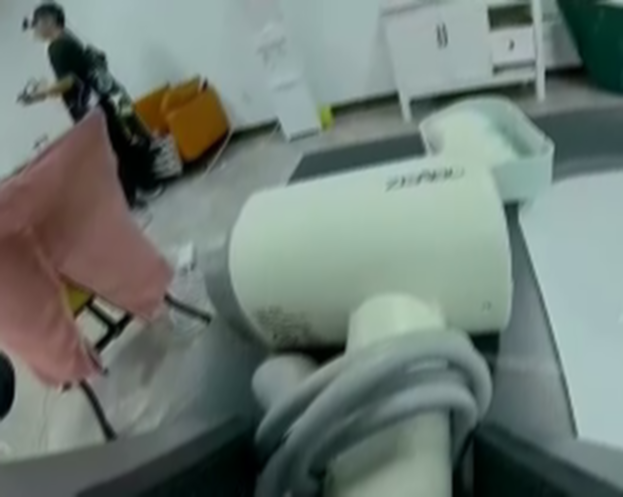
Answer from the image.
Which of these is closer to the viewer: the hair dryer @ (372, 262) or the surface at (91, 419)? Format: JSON {"result": "hair dryer @ (372, 262)"}
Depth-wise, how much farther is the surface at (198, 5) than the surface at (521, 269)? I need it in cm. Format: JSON {"result_cm": 238}
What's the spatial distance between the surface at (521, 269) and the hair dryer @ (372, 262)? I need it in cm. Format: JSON {"result_cm": 10}
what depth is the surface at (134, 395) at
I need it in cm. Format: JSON {"result_cm": 124}
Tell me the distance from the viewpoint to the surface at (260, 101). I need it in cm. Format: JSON {"result_cm": 297}
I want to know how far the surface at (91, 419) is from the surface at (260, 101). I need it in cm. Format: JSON {"result_cm": 261}
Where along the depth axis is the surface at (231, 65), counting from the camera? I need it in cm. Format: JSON {"result_cm": 282}
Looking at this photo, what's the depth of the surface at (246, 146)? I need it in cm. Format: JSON {"result_cm": 296}
